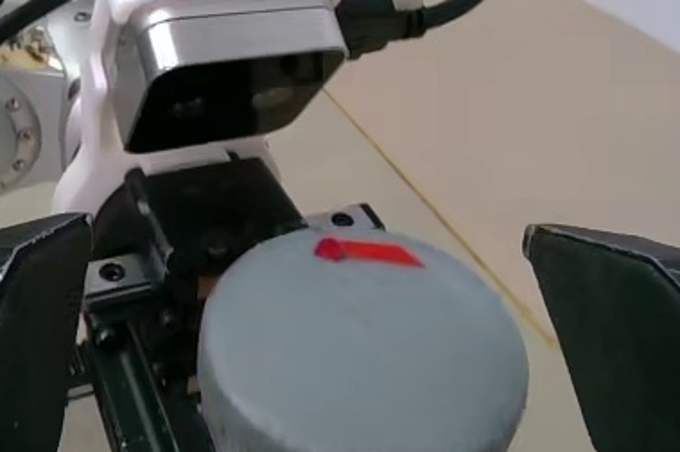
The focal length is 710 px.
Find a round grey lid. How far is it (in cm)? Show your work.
Position in the image: (363, 381)
Endpoints: (200, 359), (526, 387)
Span in the image = √((526 − 200)² + (387 − 359)²) = 327 px
Actual span ≈ 4.6 cm
Distance = focal length × actual span ÷ span in the image = 710 × 4.6 ÷ 327 = 10.0 cm
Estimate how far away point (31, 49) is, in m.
0.221
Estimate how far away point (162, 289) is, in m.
0.156
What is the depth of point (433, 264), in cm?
11.7
